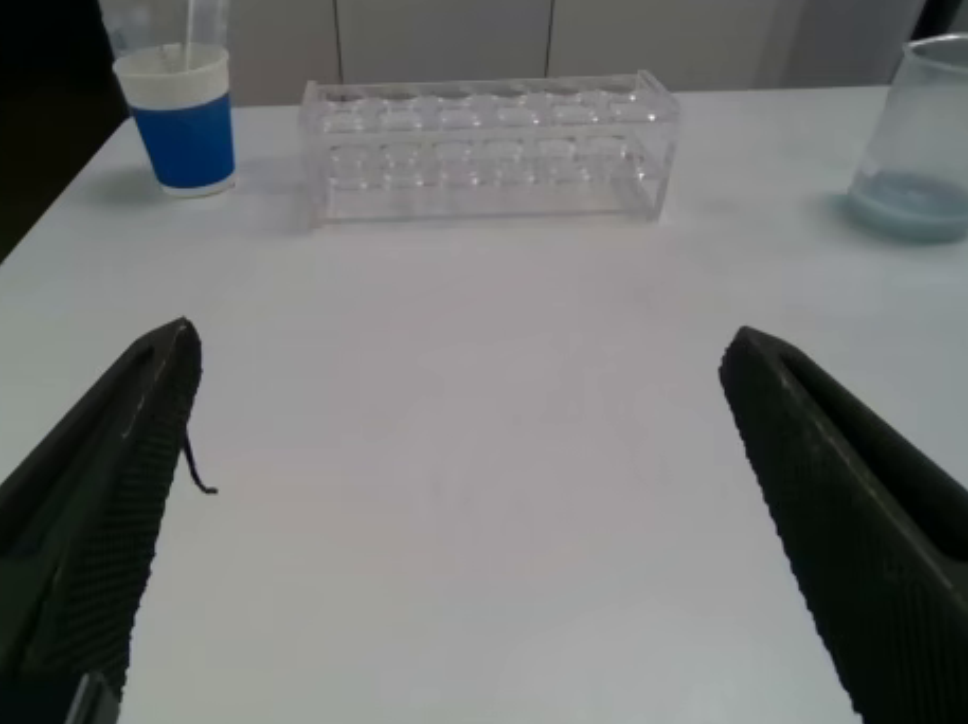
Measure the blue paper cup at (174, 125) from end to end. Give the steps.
True size: about 10.0 cm
Endpoints: (169, 45), (179, 195)
Size in the image = sqrt((179 - 169)^2 + (195 - 45)^2) = 150 px
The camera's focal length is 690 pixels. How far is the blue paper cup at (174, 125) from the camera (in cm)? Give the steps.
Distance from the camera = focal length * true size / size in the image = 690 * 10.0 / 150 = 46.0 cm
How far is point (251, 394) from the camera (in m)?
0.339
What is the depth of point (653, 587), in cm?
25.0
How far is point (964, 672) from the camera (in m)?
0.066
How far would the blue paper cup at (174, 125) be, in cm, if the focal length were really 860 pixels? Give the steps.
Distance from the camera = focal length * true size / size in the image = 860 * 10.0 / 150 = 57.3 cm
